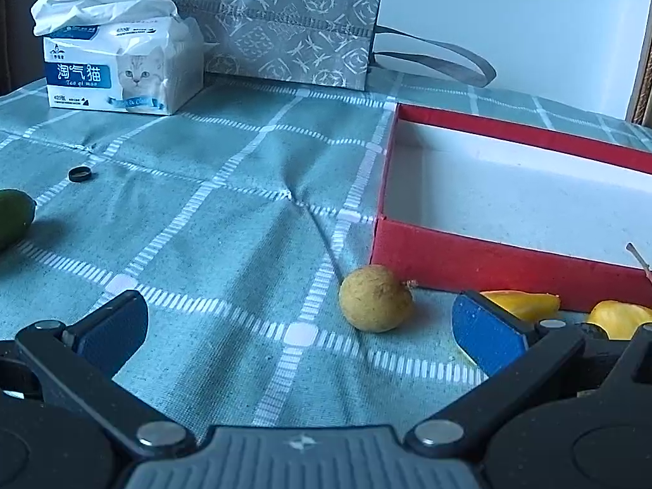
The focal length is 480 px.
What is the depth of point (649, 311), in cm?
17.1
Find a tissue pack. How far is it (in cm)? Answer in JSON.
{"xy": [146, 66], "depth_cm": 37.2}
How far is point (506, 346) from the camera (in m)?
0.10
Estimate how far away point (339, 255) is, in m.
0.24
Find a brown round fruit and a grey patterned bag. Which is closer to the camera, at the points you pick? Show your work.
Brown round fruit: at (375, 303), depth: about 18.6 cm
Grey patterned bag: at (276, 21), depth: about 48.1 cm
Compare the depths: 18.6 < 48.1
Closer to the camera: brown round fruit
